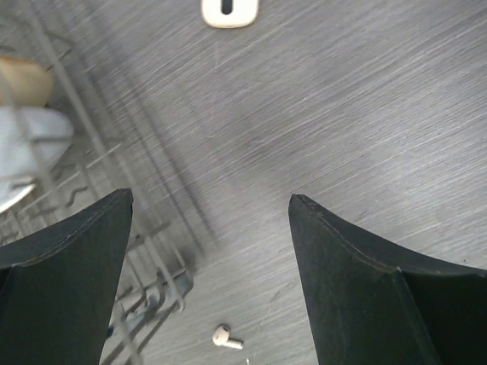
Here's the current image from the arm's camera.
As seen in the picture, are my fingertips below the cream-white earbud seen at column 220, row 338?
No.

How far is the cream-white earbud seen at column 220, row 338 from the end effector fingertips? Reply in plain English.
The gap from the gripper tips to the cream-white earbud seen at column 220, row 338 is around 245mm.

